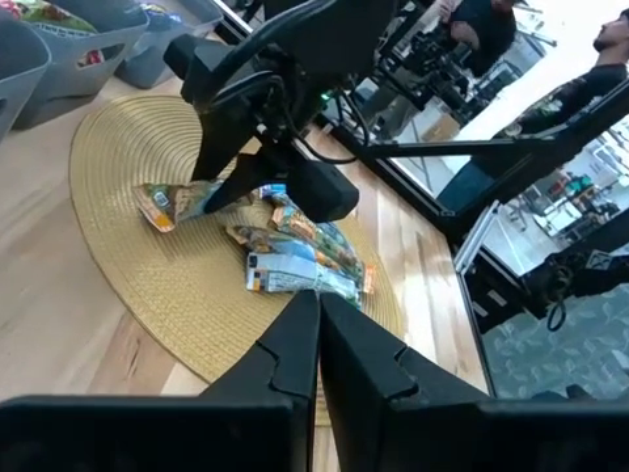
Question: What's the length of the vector from the surface at column 468, row 274 to the surface at column 135, row 409?
1. 17.8 cm
2. 188.3 cm
3. 39.1 cm
4. 85.8 cm
Answer: 4

Question: In terms of depth, which comes first from the camera: the surface at column 97, row 139 or the surface at column 12, row 248?
1. the surface at column 97, row 139
2. the surface at column 12, row 248
Answer: 2

Question: Is the separation between the surface at column 468, row 274 and the camera under 200 cm?
1. Yes
2. No
Answer: 1

Question: Is it the case that the surface at column 511, row 426 is closer to the camera than the surface at column 95, row 266?
1. No
2. Yes
Answer: 2

Question: Could you estimate how far the surface at column 135, row 409 is from the camera?
1. 28.3 cm
2. 13.8 cm
3. 6.7 cm
4. 3.3 cm
Answer: 4

Question: The surface at column 104, row 321 closer than 30 cm to the lens?
1. No
2. Yes
Answer: 2

Question: Estimate, in the real 3D scene, the distance from the surface at column 511, row 426 to the surface at column 12, row 248.
1. 56.2 cm
2. 26.1 cm
Answer: 2

